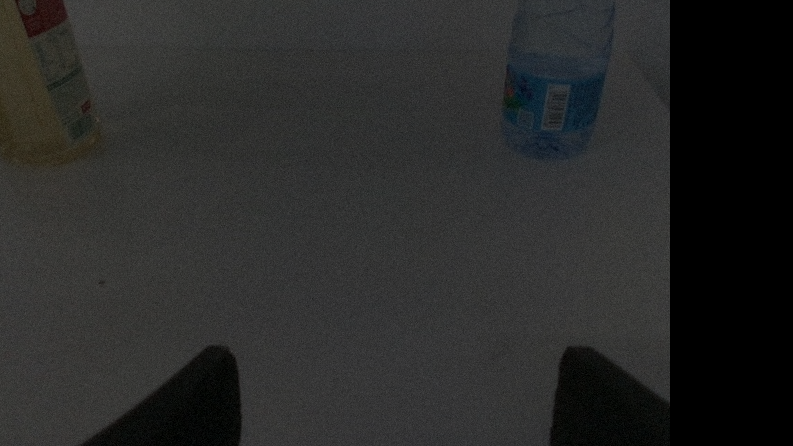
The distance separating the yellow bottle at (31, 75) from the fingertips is 38.4cm.
